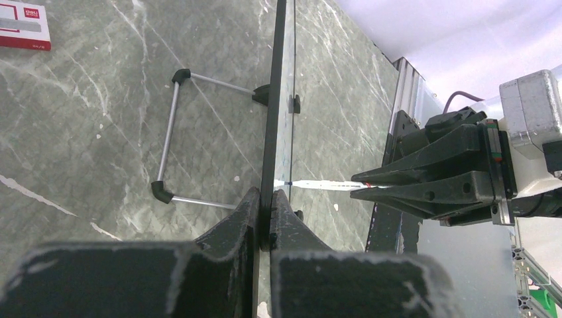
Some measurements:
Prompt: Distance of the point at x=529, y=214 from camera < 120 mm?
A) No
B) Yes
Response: A

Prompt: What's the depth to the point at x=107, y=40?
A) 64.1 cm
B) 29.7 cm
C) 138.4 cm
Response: B

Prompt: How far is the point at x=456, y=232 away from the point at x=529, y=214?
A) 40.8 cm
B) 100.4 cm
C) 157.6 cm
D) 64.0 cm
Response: A

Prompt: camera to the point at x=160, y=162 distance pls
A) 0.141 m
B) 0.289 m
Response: B

